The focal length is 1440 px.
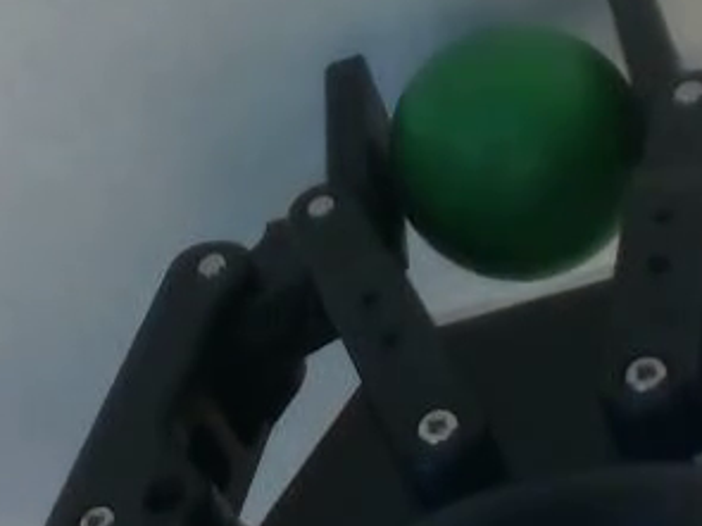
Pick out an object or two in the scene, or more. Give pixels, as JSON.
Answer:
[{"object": "small green ball", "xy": [512, 151]}]

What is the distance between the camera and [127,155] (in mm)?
312

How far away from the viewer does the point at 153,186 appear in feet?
1.04

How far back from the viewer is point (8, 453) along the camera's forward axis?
38.9 cm

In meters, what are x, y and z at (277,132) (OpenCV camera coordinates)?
(-0.015, -0.027, 0.303)

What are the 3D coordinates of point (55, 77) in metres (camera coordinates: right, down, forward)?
(-0.061, -0.038, 0.299)

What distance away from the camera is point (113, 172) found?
1.034ft

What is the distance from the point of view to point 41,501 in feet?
1.32

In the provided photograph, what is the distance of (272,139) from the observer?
304 mm

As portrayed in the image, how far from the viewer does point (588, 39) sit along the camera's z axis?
0.916ft

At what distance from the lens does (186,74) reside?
0.967 ft
